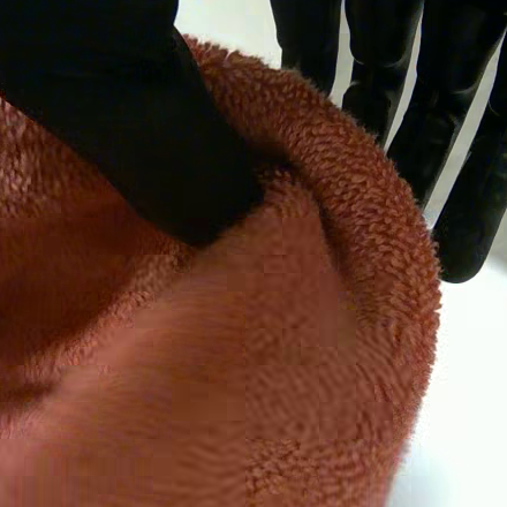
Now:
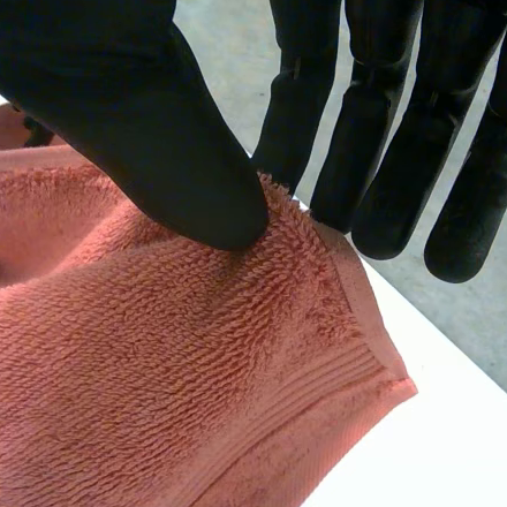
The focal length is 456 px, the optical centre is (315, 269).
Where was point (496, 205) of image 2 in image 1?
on the gripper
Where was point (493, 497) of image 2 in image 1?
out of view
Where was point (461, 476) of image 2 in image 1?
out of view
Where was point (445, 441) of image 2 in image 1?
out of view
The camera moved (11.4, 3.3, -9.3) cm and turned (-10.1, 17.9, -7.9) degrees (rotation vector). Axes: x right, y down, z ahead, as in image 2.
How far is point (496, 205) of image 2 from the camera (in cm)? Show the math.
In image 1: it moves with the camera, so can't triangulate
Depth by eye ≈ 11.5 cm
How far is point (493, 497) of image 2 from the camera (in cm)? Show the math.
In image 1: out of view, so can't triangulate
Depth by eye ≈ 47.6 cm
